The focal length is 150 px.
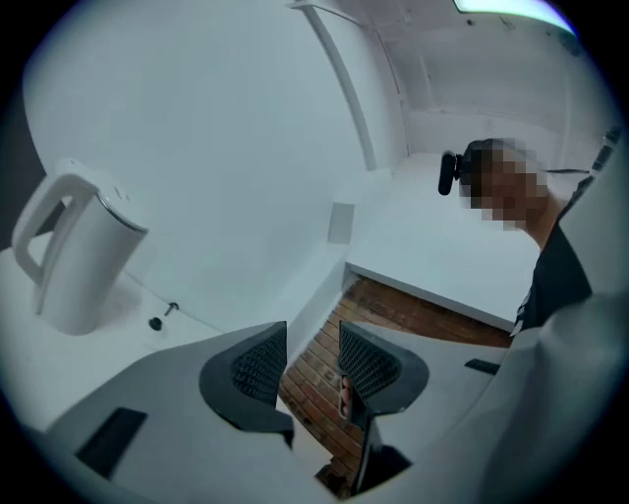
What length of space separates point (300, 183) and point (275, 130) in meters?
0.249

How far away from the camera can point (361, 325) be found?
8.4 cm

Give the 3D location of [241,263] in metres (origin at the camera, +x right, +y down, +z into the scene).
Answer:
(-0.279, 0.050, 0.555)

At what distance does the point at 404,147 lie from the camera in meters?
1.223

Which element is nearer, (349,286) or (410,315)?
(410,315)

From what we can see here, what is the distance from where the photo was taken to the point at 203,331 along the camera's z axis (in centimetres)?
44.8

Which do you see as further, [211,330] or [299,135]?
[299,135]

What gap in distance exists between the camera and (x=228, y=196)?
46.0 centimetres

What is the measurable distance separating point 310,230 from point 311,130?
49.7 centimetres

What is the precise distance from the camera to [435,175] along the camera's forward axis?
3.027ft

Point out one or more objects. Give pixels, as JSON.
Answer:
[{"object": "kettle", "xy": [74, 250]}]

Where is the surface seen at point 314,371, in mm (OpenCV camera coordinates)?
(10, 566, 585)

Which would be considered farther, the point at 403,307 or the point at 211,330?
the point at 403,307

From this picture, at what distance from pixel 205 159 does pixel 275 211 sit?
32.1 centimetres

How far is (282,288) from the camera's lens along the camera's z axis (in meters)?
0.725

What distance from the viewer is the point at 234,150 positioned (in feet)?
1.382

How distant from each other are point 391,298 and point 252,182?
2.656 feet

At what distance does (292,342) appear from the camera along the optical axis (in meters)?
0.634
